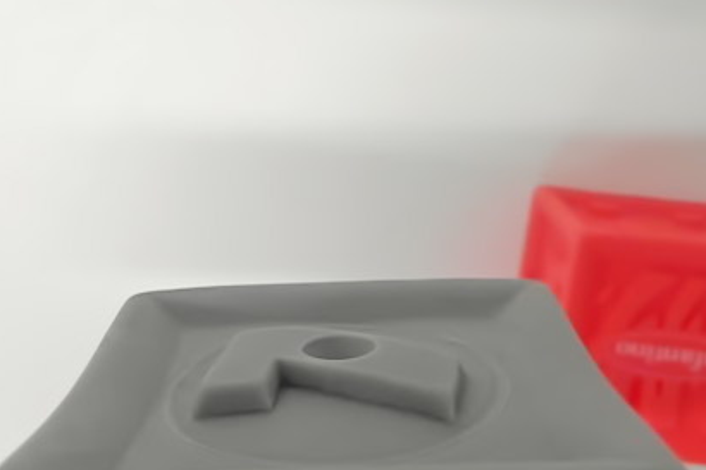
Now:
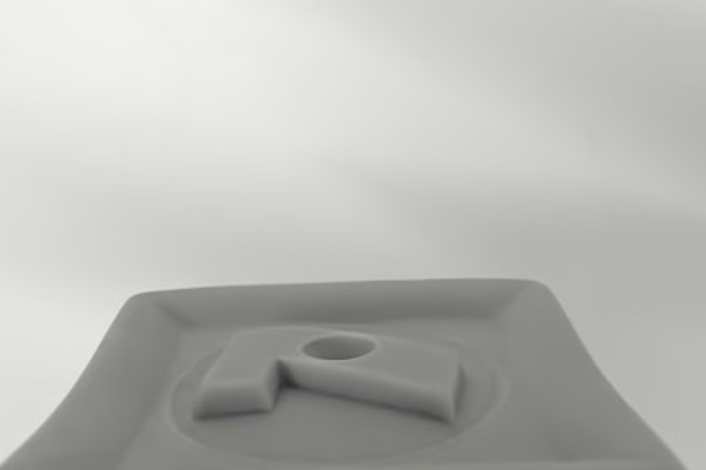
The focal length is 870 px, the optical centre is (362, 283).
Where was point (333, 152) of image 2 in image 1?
out of view
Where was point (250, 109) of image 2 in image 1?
out of view
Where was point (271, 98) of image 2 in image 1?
out of view
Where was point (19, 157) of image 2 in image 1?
out of view
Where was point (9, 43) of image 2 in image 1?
out of view
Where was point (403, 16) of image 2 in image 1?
out of view
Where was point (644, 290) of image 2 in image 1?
out of view
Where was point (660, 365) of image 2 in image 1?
out of view
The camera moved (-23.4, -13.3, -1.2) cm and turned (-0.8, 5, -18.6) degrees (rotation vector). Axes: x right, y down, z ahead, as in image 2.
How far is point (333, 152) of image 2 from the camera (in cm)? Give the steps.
Match in image 1: out of view, so can't triangulate
Estimated depth ≈ 21.6 cm
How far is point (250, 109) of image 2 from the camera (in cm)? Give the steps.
Match in image 1: out of view, so can't triangulate
Estimated depth ≈ 21.3 cm
